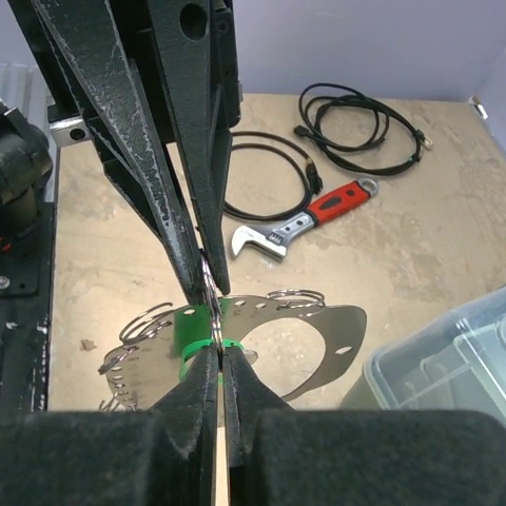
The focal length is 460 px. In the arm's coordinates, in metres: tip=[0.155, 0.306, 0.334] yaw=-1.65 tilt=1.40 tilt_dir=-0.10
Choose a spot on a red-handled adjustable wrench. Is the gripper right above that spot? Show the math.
Red-handled adjustable wrench: at (273, 236)
Where the gripper would land: (166, 481)
Gap right in the image: about 0.112 m
Gap up in the image: about 0.281 m
Image right, in the arm's axes = (cos(yaw), sin(yaw)) = (cos(-1.65), sin(-1.65)) = (-0.079, -0.997)
Image up, in the arm's axes = (-sin(yaw), cos(yaw)) = (0.997, -0.079)
Move = gap right * image right + gap up * image up = 0.112 * (-0.079, -0.997) + 0.281 * (0.997, -0.079) = (0.271, -0.134) m
Target = tip + move = (0.155, 0.306) + (0.271, -0.134) = (0.426, 0.172) m
Length of the move = sqrt(0.271^2 + (-0.134)^2) = 0.302 m
Lined up (within 0.02 m)? 0.302 >= 0.02, so no
